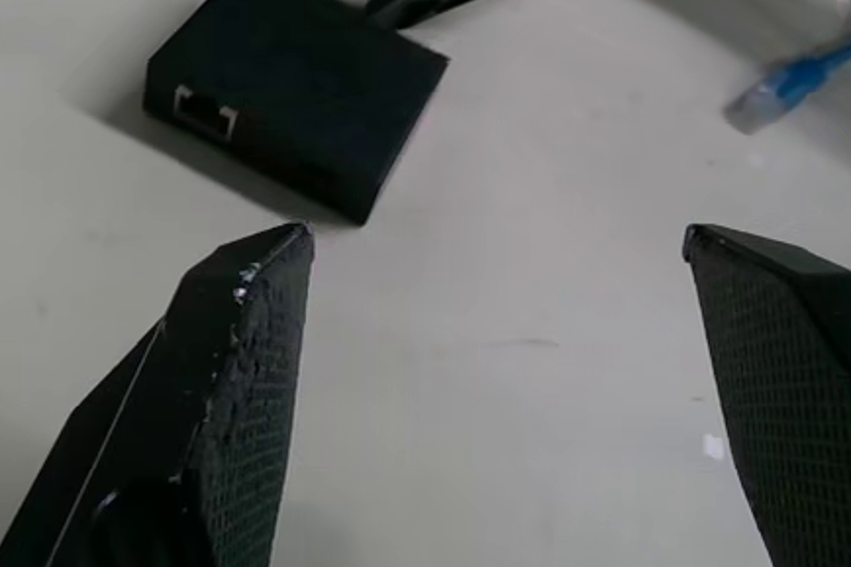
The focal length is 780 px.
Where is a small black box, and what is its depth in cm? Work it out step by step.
Pixel: (279, 73)
Edges: (185, 25), (404, 139)
Apparent size = sqrt((404 - 185)^2 + (139 - 25)^2) = 247 px
Actual size ≈ 5.4 cm
Depth = focal length * actual size / apparent size = 780 * 5.4 / 247 = 17.1 cm
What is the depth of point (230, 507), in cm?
6.7
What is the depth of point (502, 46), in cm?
21.8
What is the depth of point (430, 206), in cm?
18.2
